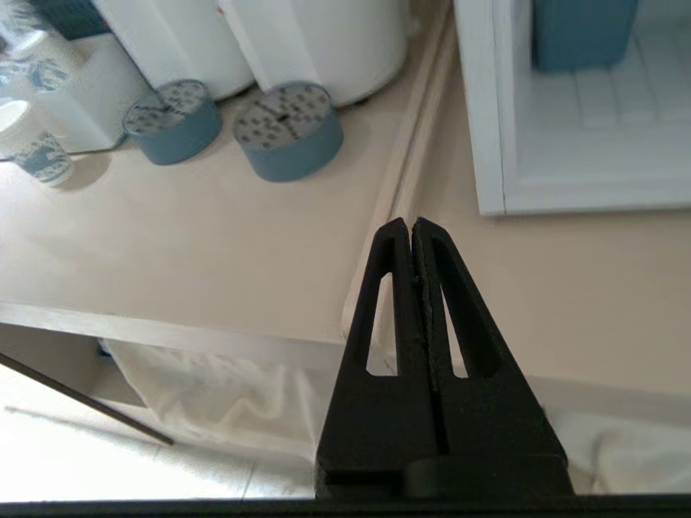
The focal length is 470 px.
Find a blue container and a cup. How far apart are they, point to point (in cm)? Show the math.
Blue container: pixel (172, 121), depth ≈ 59.1 cm
Cup: pixel (9, 128), depth ≈ 59.2 cm
Gap in the image plane ≈ 21.0 cm
Depth gap = 59.2 - 59.1 = 0.1 cm
Distance = √(gap in the image plane² + depth gap²) = √(21.0² + 0.1²) = 21.0 cm
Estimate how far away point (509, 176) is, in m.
0.381
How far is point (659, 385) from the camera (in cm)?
31.4
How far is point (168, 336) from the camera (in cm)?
49.0
